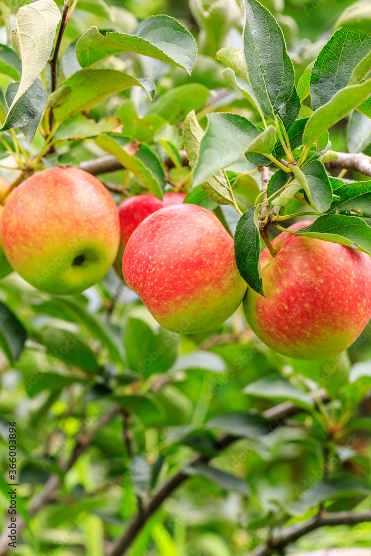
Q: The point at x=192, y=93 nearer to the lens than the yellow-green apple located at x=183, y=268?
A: No.
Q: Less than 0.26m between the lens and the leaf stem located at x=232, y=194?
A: No.
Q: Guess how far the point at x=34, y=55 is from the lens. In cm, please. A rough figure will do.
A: 41cm.
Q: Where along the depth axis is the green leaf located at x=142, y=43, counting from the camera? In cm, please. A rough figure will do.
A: 43cm.
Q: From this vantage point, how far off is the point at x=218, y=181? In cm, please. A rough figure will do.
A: 45cm.
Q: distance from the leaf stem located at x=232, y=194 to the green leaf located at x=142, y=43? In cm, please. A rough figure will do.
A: 10cm.
